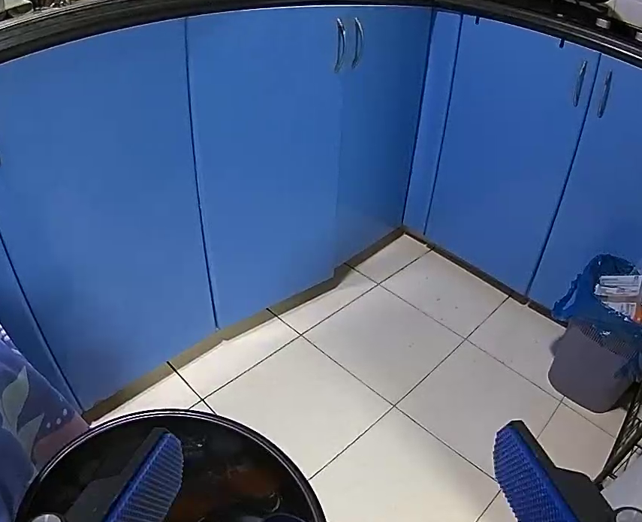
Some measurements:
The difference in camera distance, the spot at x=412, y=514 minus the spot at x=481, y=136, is -39.0 centimeters.
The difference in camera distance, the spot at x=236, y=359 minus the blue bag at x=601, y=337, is 21.2 centimeters.
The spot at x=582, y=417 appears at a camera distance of 90.7 centimeters.
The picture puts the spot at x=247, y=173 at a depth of 89.3 centimeters.
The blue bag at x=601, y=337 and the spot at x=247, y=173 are 80.5 centimeters apart.
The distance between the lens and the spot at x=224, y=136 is 81.4 centimeters.
